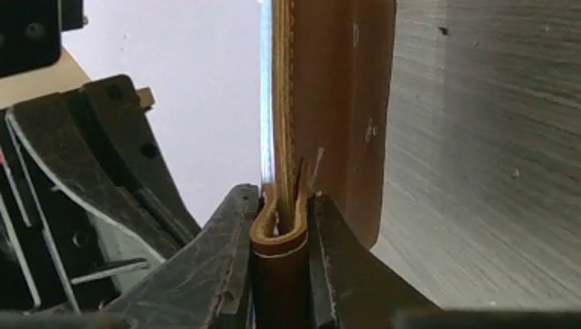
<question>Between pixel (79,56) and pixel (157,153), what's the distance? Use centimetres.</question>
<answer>51.7</answer>
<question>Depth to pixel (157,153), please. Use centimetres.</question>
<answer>27.6</answer>
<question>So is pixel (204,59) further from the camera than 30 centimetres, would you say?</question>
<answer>Yes.</answer>
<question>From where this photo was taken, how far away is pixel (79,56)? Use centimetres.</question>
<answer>74.5</answer>
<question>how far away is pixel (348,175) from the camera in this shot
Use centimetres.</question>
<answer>16.4</answer>
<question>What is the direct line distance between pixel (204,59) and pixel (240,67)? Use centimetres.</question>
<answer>4.4</answer>
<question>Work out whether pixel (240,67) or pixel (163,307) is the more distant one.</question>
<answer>pixel (240,67)</answer>
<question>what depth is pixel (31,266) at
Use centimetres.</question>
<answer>27.9</answer>
